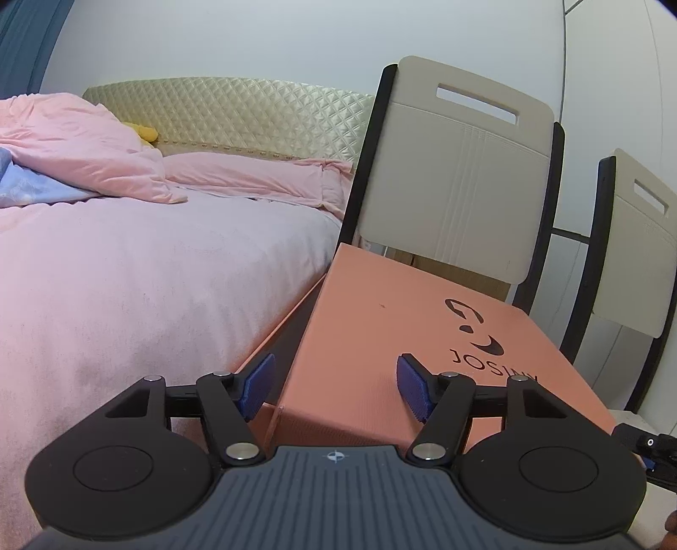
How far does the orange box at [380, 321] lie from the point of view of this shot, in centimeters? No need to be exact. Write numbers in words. Twenty-one centimetres
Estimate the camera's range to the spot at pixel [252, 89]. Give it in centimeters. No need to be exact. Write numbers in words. One hundred fourteen centimetres
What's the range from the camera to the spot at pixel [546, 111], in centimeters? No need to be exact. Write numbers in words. Forty-one centimetres
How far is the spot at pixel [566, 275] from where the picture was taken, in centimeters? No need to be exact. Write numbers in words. Ninety-nine centimetres
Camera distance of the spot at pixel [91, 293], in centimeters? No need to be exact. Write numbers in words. Thirteen centimetres
